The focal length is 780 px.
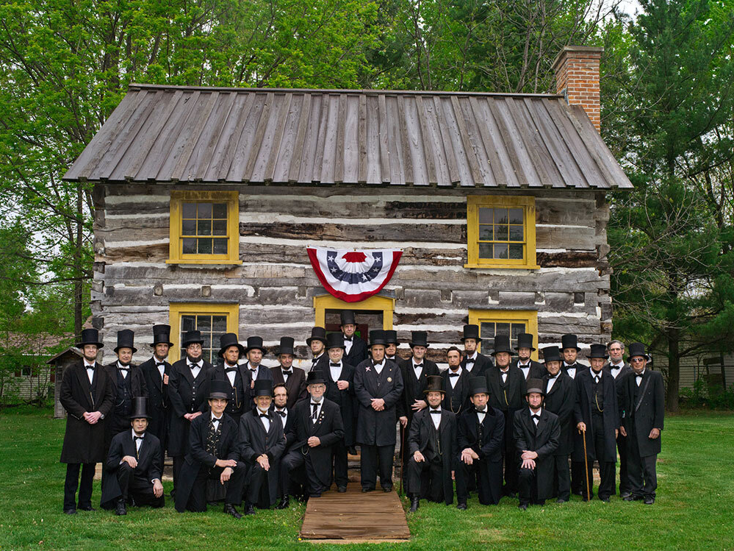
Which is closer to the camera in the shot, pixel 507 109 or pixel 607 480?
pixel 607 480

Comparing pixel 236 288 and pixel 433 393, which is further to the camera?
pixel 236 288

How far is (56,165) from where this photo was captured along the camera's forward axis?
73.8ft

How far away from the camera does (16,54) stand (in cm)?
2190

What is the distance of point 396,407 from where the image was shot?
10539mm

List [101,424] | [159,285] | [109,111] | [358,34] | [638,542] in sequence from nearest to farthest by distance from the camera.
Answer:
[638,542]
[101,424]
[159,285]
[109,111]
[358,34]

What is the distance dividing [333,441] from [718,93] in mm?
19348

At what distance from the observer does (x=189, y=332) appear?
10.7 meters

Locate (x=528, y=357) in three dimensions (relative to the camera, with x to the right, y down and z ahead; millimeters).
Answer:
(2190, 1105, 10524)

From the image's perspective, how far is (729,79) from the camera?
23646 mm

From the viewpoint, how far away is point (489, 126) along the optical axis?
14118 millimetres

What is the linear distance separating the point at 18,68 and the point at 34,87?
138 centimetres

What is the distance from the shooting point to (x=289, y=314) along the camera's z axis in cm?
1215

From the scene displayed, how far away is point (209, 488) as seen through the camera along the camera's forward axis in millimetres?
9124

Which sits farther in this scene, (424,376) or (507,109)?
(507,109)

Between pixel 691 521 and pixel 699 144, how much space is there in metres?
18.7

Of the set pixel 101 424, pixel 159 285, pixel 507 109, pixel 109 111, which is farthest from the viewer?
pixel 109 111

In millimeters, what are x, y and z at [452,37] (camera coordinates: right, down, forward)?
(3170, -8826, 28892)

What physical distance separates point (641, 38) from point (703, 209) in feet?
19.3

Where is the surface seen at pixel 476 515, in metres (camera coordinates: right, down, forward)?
(1.25, 2.73, 8.86)

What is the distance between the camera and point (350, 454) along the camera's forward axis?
38.1 ft

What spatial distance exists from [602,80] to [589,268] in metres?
14.0

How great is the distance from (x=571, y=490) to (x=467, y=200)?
4722 mm
